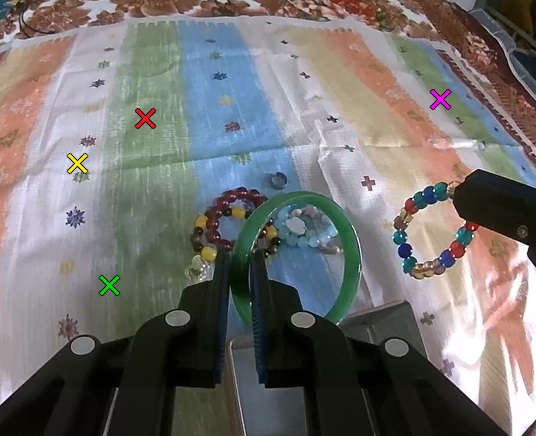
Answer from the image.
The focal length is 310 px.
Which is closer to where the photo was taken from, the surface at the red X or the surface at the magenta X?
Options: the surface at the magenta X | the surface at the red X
the surface at the red X
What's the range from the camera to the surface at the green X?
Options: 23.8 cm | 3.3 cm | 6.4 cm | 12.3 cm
23.8 cm
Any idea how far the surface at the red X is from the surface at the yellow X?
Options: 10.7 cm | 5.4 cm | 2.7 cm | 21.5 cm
10.7 cm
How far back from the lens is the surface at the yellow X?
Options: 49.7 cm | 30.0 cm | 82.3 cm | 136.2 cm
30.0 cm
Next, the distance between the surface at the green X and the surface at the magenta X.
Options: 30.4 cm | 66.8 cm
66.8 cm
